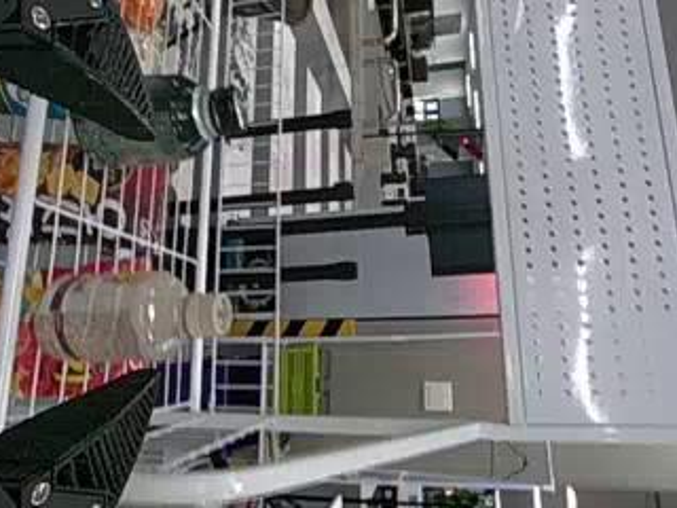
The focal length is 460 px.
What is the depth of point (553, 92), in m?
0.507
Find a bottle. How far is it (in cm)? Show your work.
Location: (195, 111)
Edge pixels: (154, 76), (161, 160)
Span in pixels = √((161 − 154)² + (160 − 76)²) = 84 px
Actual span ≈ 6.4 cm
Distance = focal length × actual span ÷ span in pixels = 460 × 6.4 ÷ 84 = 35.0 cm
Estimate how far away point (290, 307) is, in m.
2.269
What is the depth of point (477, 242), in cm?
144.7
